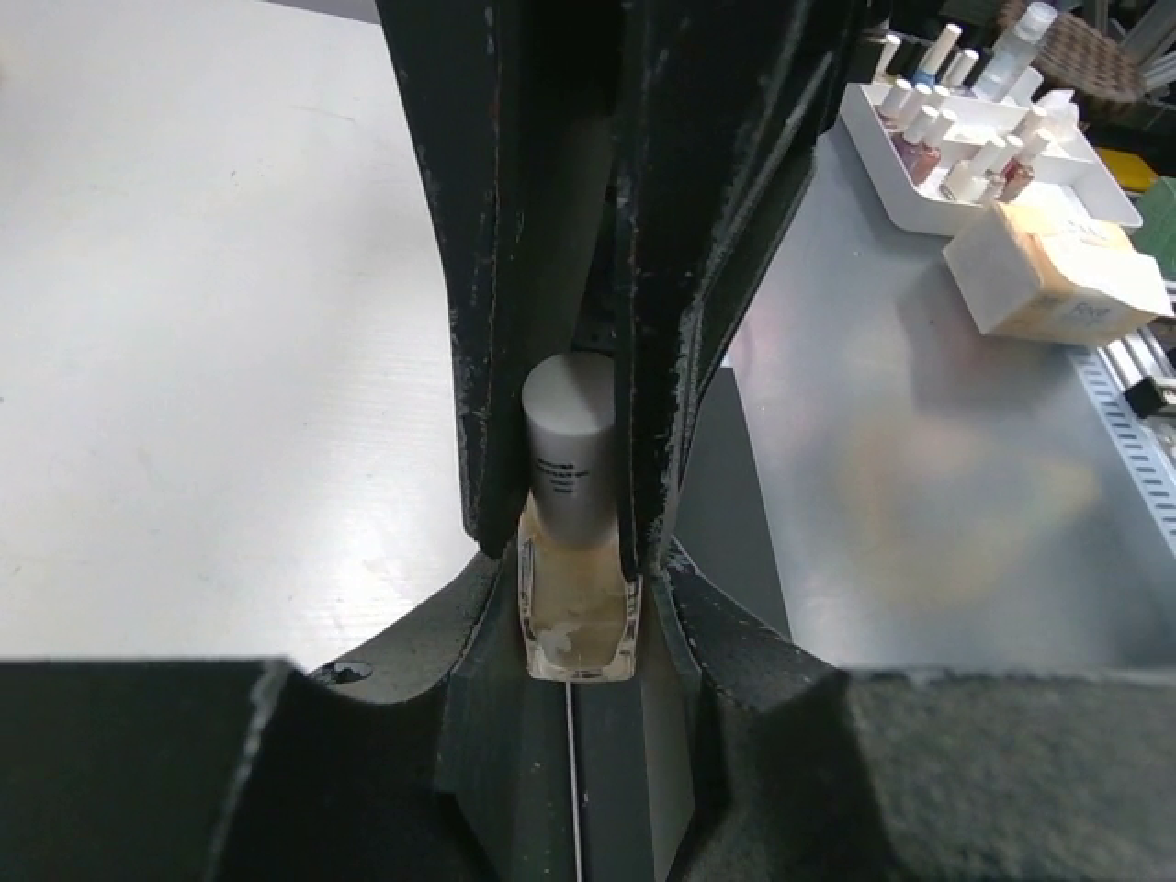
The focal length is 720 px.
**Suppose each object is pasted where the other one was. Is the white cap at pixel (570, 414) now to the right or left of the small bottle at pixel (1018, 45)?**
right

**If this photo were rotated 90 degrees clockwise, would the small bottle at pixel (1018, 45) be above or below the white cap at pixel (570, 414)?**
below

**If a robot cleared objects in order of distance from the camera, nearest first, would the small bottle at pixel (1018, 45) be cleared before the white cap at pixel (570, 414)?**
no

